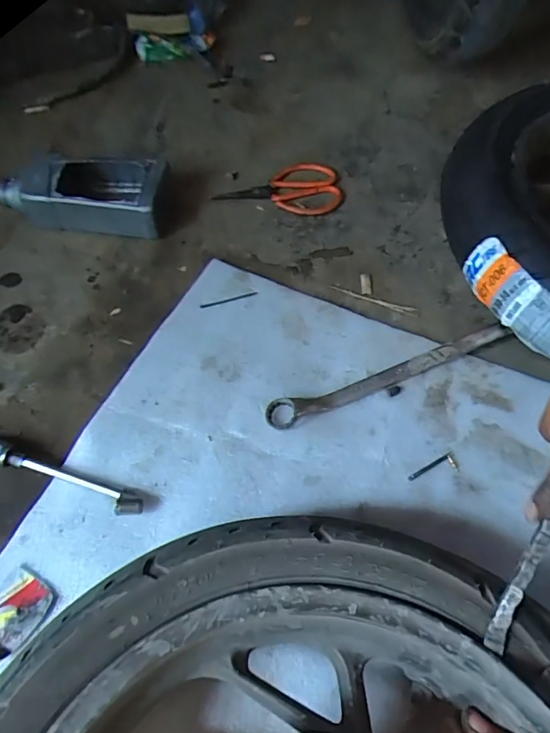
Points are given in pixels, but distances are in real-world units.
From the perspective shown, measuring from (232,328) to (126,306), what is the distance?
13.8cm

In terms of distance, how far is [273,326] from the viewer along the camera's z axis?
22.72 inches

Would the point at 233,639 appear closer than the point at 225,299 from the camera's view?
Yes

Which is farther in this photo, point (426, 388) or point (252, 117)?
point (252, 117)

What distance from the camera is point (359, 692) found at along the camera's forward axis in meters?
0.328

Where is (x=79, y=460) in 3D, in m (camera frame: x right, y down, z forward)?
(-0.195, 0.094, 0.475)

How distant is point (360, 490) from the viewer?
468 mm

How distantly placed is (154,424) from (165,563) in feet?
0.634

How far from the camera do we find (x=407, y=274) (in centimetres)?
62.9

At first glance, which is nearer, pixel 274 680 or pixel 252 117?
pixel 274 680

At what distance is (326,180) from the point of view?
27.75 inches

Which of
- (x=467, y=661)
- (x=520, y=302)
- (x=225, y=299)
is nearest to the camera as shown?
(x=467, y=661)

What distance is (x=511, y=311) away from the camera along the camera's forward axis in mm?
499

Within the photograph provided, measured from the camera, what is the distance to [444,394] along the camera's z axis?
52.3 centimetres

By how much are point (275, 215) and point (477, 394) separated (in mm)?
359

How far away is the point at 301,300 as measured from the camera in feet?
1.961

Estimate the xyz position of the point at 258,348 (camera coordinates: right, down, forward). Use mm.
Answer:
(-19, -21, 558)

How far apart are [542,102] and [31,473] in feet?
2.463

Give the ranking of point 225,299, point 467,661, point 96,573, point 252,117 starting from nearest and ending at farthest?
point 467,661 → point 96,573 → point 225,299 → point 252,117

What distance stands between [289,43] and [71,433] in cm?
78.1

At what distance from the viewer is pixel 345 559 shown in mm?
332

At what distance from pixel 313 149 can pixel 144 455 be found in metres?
0.583

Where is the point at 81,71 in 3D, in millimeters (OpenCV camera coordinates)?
(-317, -484, 793)
